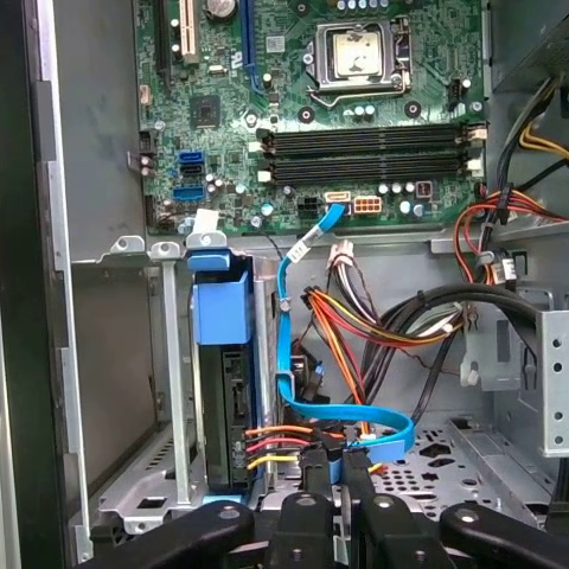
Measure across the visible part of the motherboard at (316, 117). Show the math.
Physical span ≈ 24.6 cm
Opposite edges: (140, 117), (483, 117)
Apparent span = 483 - 140 = 343 px
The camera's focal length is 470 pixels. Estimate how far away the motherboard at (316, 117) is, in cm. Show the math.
Distance = focal length · physical span / apparent span = 470 · 24.6 / 343 = 33.7 cm
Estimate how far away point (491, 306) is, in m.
0.294
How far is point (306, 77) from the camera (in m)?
0.336
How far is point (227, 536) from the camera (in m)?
0.106
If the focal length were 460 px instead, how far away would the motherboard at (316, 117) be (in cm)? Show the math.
Distance = focal length · physical span / apparent span = 460 · 24.6 / 343 = 33.0 cm
